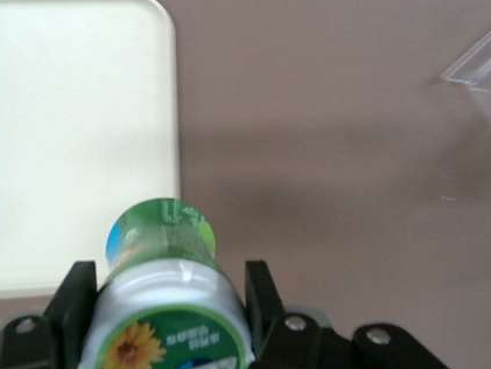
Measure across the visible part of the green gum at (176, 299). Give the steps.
Actual size ≈ 4.4 cm
Endpoints: (98, 299), (239, 299)
Size in pixels = 239 - 98 = 141 px
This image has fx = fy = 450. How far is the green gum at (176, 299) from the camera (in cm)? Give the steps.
Distance = focal length × actual size / size in pixels = 450 × 4.4 / 141 = 14.0 cm
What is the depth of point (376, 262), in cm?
46.9
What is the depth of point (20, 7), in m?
0.380
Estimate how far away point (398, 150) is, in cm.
45.0
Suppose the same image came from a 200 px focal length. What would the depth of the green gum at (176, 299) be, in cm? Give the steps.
Distance = focal length × actual size / size in pixels = 200 × 4.4 / 141 = 6.2 cm
